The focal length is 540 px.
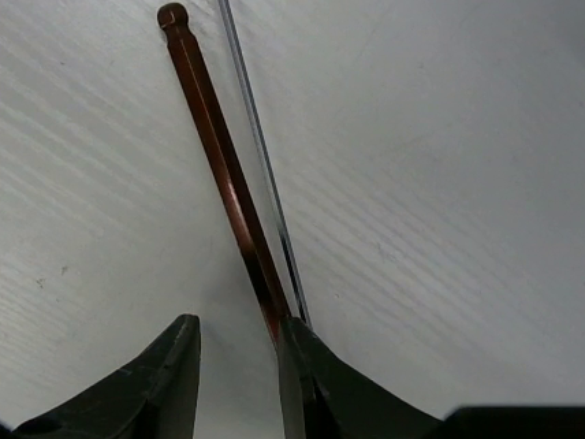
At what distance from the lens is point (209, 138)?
5.82 inches

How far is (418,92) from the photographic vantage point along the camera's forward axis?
0.528ft

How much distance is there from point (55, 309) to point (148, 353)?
57mm

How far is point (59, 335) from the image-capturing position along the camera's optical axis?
151 millimetres

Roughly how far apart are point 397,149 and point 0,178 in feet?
0.369

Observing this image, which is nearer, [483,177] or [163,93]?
[163,93]

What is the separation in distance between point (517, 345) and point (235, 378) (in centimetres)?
9.3

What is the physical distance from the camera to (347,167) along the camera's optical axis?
0.526 feet

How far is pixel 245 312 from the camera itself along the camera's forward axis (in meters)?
0.161

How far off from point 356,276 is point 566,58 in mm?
89

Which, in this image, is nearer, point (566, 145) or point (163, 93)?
point (163, 93)

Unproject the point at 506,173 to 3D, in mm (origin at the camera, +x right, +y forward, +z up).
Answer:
(64, 170, 14)

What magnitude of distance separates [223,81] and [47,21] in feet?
0.160

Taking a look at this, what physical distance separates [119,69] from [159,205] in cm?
3.8

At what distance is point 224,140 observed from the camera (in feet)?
0.489

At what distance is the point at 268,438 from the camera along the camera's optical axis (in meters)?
0.169

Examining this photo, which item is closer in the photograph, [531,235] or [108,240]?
[108,240]

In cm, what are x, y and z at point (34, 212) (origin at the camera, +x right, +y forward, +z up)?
(-7.2, 14.4, 0.2)

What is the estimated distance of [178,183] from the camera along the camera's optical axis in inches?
5.95

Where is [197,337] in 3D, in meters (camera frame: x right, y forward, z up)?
(-0.025, 0.141, -0.031)

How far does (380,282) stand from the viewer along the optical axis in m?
0.168
